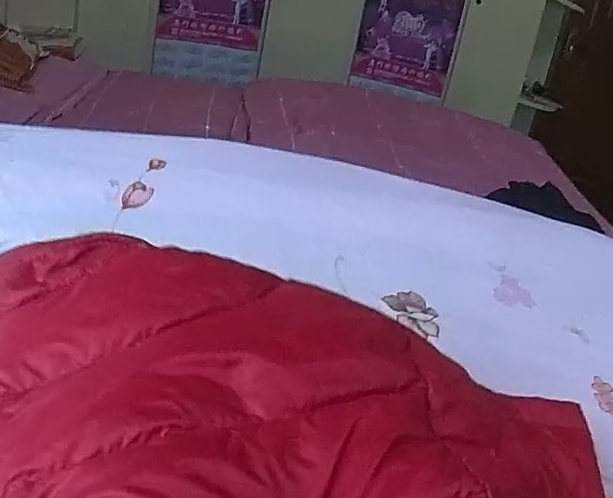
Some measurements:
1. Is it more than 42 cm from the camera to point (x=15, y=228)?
no
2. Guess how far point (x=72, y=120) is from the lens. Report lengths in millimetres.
1312 mm
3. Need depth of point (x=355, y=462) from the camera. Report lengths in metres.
0.154 m
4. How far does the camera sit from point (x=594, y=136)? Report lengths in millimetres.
2912 mm
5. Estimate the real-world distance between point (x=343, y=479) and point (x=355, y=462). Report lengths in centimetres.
0.6 cm
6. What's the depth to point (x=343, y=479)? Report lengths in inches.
5.9 in
